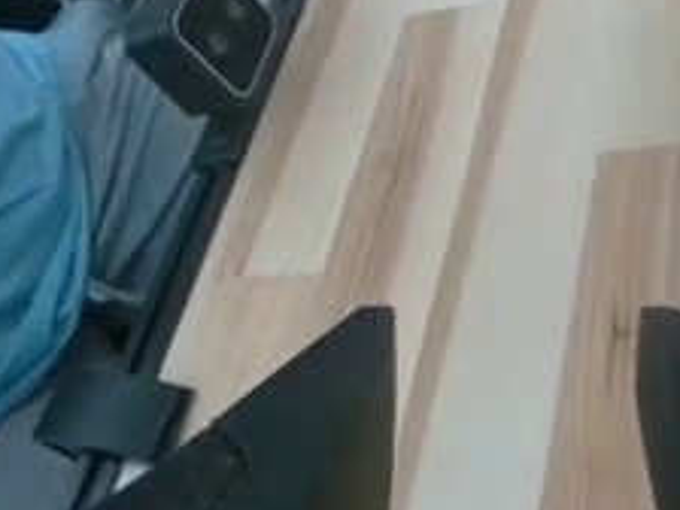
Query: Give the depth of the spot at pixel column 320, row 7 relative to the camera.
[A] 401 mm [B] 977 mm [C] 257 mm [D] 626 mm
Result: A
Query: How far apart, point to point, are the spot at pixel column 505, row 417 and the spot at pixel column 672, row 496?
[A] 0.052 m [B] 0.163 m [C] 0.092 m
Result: B
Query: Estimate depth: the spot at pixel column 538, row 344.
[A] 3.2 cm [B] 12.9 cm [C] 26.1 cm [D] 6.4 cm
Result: C
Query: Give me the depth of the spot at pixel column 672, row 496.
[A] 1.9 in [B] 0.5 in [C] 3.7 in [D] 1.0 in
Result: C
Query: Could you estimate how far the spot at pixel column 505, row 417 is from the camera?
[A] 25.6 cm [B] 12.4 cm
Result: A
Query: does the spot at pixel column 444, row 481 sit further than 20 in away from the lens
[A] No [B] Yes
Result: A
